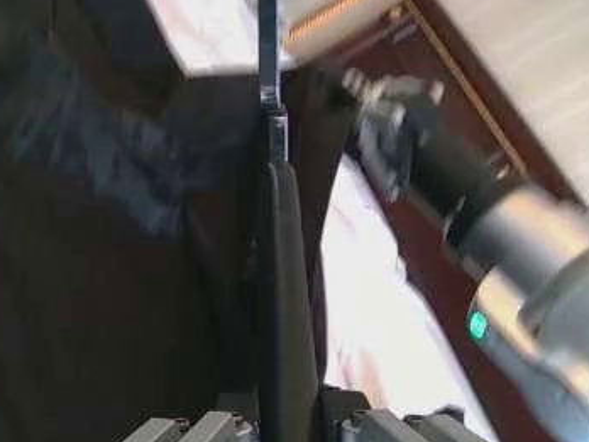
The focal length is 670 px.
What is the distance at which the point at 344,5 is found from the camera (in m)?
2.665

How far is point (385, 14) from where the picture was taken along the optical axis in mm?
2494

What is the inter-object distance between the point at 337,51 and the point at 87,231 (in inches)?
87.88

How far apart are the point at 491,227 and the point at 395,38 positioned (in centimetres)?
214.7

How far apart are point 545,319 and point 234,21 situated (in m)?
1.136

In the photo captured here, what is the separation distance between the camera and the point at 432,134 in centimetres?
44.2

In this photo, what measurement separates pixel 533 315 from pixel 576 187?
71.19 inches

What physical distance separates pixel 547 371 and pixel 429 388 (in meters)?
0.759

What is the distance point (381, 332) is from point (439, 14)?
67.18 inches

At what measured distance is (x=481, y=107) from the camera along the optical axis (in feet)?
7.209

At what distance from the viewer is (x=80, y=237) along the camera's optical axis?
375 mm

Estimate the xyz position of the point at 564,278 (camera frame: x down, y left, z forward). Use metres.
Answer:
(0.032, -0.147, 0.373)

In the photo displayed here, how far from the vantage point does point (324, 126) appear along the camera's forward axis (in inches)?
18.27

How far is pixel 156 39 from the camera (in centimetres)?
51.5

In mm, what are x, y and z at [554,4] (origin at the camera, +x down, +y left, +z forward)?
(-721, -863, 2313)

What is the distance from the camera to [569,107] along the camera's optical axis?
214.7 centimetres

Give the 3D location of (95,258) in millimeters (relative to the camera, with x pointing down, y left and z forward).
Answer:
(22, 115, 378)

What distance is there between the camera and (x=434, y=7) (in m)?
2.412
